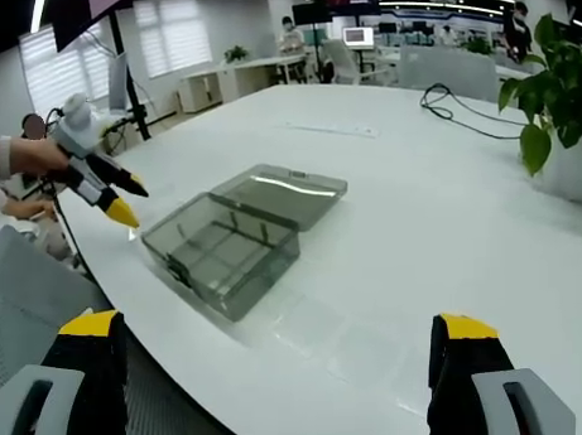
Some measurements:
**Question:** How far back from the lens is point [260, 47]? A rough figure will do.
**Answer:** 5.36 m.

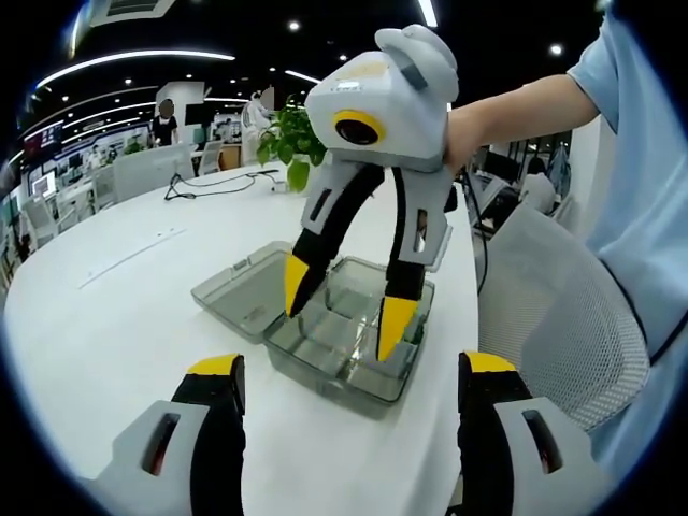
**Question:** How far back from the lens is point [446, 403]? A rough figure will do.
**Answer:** 0.16 m.

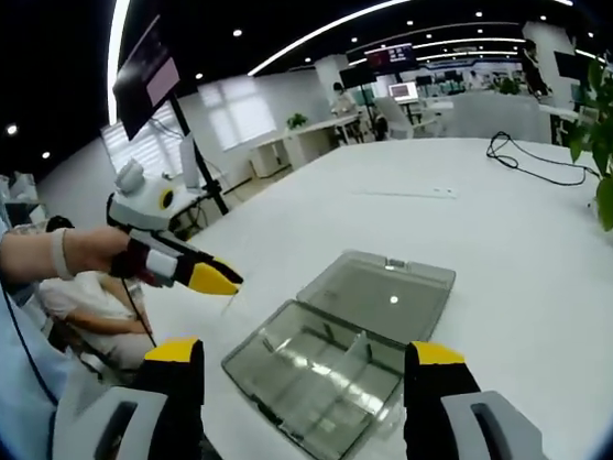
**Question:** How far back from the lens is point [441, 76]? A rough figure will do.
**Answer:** 4.20 m.

